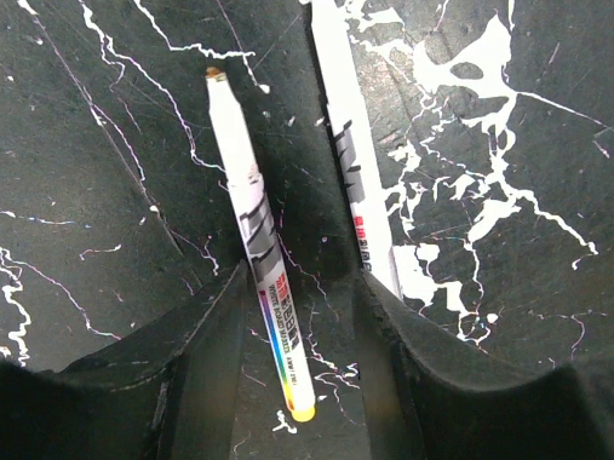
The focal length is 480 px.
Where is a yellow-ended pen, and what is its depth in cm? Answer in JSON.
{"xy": [253, 230], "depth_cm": 13.8}
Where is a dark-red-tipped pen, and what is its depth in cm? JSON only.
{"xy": [349, 153], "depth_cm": 12.8}
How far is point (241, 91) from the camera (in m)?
0.126
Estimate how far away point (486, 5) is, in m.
0.123
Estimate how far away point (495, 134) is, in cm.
14.1
